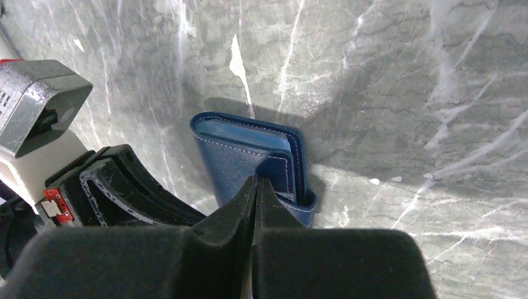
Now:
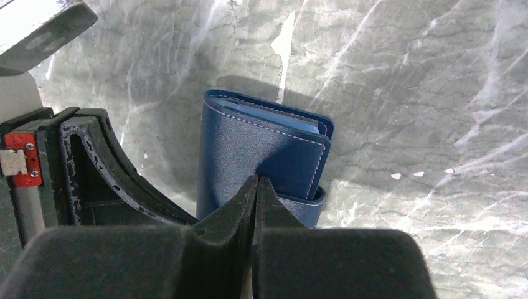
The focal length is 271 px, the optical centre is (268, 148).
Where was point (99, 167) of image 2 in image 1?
[113, 199]
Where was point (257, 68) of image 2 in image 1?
[226, 90]
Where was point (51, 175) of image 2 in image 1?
[76, 213]
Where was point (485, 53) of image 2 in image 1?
[428, 43]
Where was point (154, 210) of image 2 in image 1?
[167, 222]
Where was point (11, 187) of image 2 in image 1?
[56, 223]
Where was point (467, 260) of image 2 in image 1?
[479, 269]
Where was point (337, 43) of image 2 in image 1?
[278, 57]
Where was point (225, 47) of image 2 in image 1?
[198, 75]
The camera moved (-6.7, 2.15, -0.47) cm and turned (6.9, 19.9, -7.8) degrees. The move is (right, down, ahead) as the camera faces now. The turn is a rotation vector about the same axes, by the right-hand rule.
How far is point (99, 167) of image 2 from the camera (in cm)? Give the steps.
In image 1: (113, 199)
Lens distortion: small
With the camera's turn undone = (113, 199) rotated by (-6.9, -19.9, 7.8) degrees = (-72, 220)
Shift in x = -72 - 99 = -171 px
Pixels from centre = -72 - 268 = -340 px
Depth = (focal length · move right - pixels from centre · move ahead) / shift = (271 · (-6.7) - (-340) · (-0.47)) / (-171) = (-1815.7 - 159.8) / (-171) = -1975.5 / (-171) = 11.6 cm
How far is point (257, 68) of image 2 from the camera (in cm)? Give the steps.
In image 1: (226, 90)
Lens distortion: small
With the camera's turn undone = (226, 90) rotated by (-6.9, -19.9, 7.8) degrees = (129, 106)
Shift in x = 129 - 257 = -128 px
Pixels from centre = 129 - 268 = -139 px
Depth = (focal length · move right - pixels from centre · move ahead) / shift = (271 · (-6.7) - (-139) · (-0.47)) / (-128) = (-1815.7 - 65.33) / (-128) = -1881.03 / (-128) = 14.7 cm
